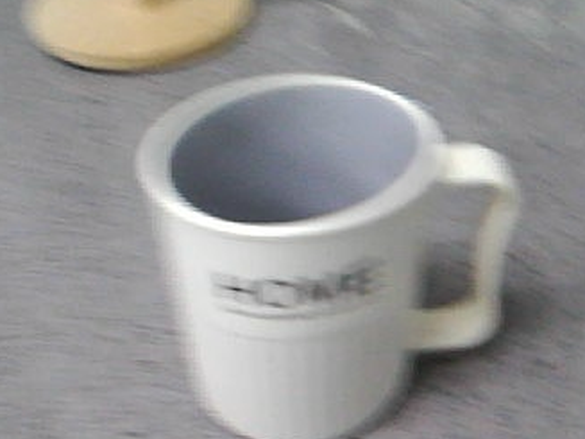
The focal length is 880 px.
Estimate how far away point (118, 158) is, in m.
0.42
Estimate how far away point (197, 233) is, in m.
0.23
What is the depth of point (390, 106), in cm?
27.2
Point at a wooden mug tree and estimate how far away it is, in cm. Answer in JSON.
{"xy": [147, 9], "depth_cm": 51.1}
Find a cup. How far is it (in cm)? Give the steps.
Pixel: (285, 183)
Opposite edges: (299, 74), (388, 410)
Size in pixels = sqrt((388 - 299)^2 + (410 - 74)^2) = 348 px
Actual size ≈ 11.5 cm
Distance from the camera = focal length * actual size / size in pixels = 880 * 11.5 / 348 = 29.1 cm
